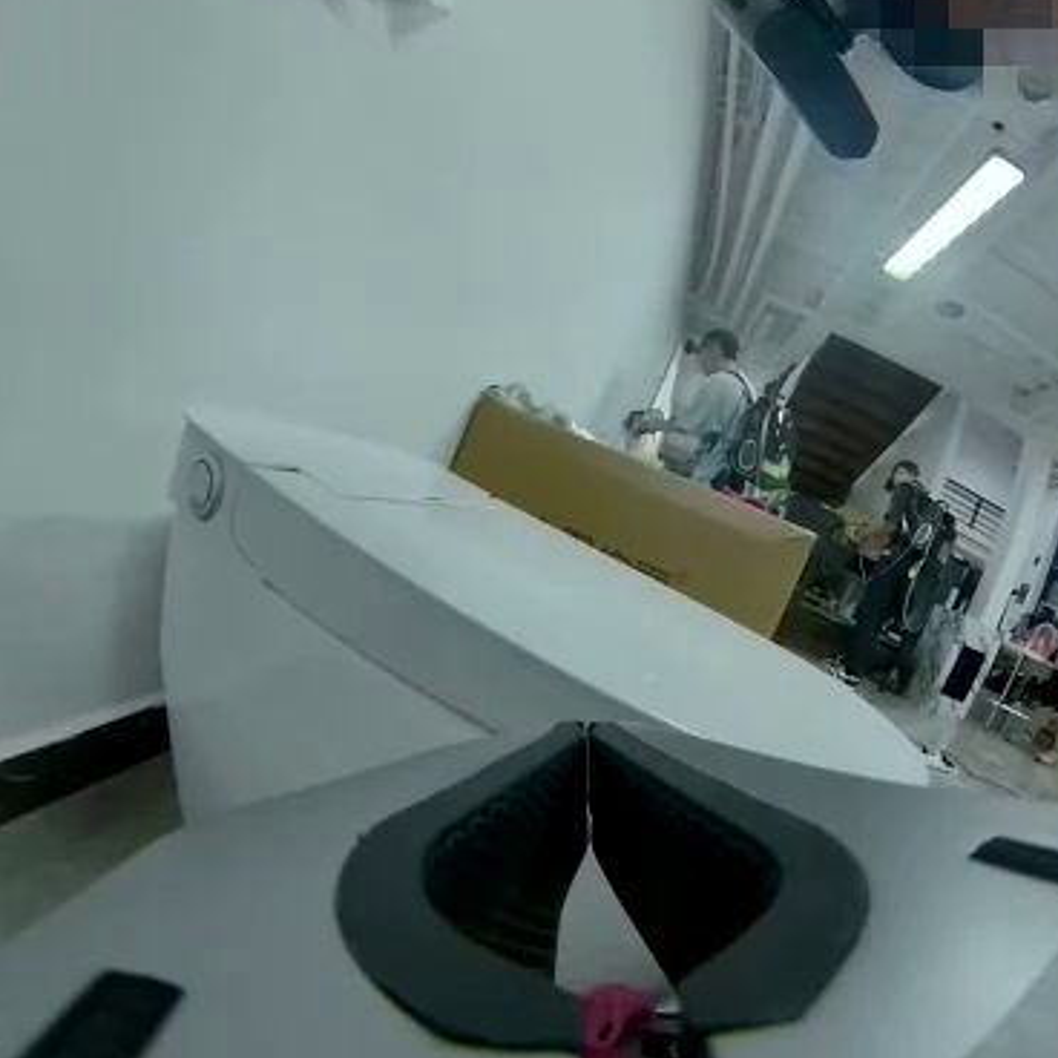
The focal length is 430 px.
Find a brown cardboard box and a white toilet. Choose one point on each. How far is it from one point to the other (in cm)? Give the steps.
Brown cardboard box: at (740, 559), depth ≈ 88.4 cm
White toilet: at (360, 610), depth ≈ 23.2 cm
Offset across the image ≈ 45.0 cm
Depth offset = 88.4 - 23.2 = 65.2 cm
Straight-line distance = √(offset across the image² + depth offset²) = √(45.0² + 65.2²) = 79.2 cm
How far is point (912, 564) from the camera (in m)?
2.504
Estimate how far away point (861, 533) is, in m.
2.902
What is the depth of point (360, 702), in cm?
23.8
